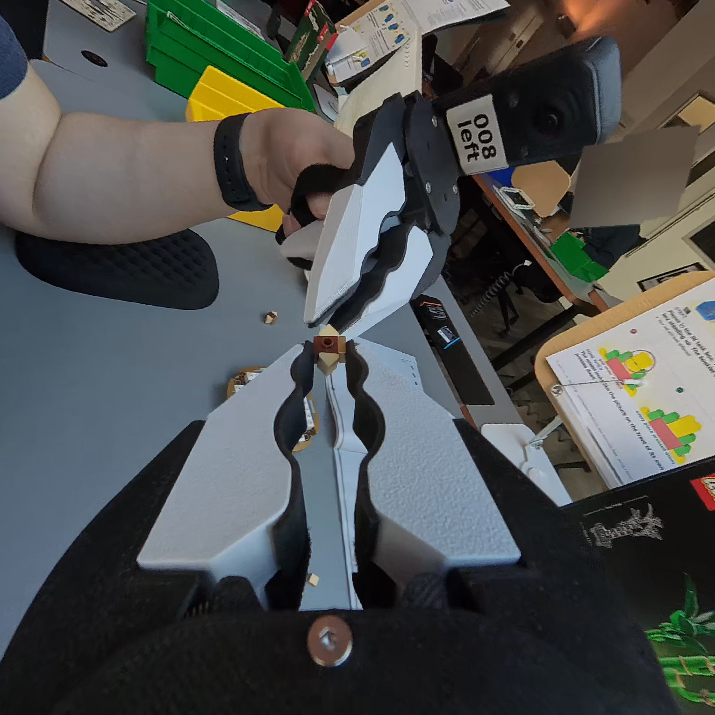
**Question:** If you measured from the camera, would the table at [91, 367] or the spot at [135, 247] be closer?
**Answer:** The closer one is the table at [91, 367].

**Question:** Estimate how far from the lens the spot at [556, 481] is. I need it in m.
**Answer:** 0.649 m from the camera.

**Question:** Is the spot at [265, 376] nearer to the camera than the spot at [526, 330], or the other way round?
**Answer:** The spot at [265, 376] is in front.

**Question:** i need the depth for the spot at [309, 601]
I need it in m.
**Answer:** Approximately 0.304 m.

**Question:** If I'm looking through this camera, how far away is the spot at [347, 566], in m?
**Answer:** The camera is 0.343 m from the spot at [347, 566].

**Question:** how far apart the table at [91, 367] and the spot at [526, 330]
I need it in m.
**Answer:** That's roughly 3.394 m.

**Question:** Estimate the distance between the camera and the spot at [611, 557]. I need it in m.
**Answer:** Roughly 0.347 m.

